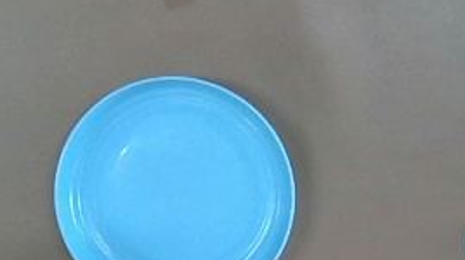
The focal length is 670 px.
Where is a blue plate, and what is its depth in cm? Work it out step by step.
Location: (176, 195)
Opposite edges: (54, 196), (295, 196)
Apparent size = 295 - 54 = 241 px
Real size ≈ 19.9 cm
Distance = focal length × real size / apparent size = 670 × 19.9 / 241 = 55.3 cm
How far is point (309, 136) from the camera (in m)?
0.569
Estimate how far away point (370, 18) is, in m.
0.558
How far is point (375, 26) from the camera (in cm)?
55.8
